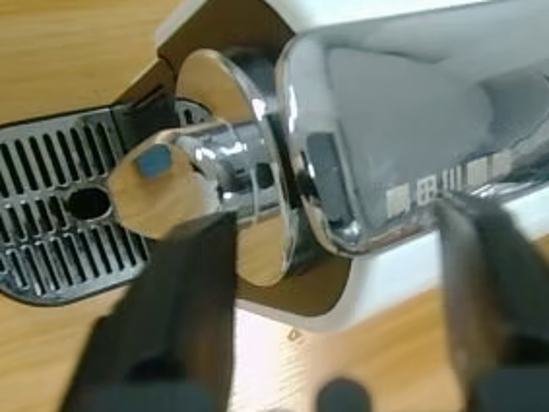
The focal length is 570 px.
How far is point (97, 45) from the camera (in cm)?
29.2
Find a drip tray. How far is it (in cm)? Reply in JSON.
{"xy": [32, 203], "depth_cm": 25.8}
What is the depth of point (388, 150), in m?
0.133
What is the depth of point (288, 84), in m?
0.123
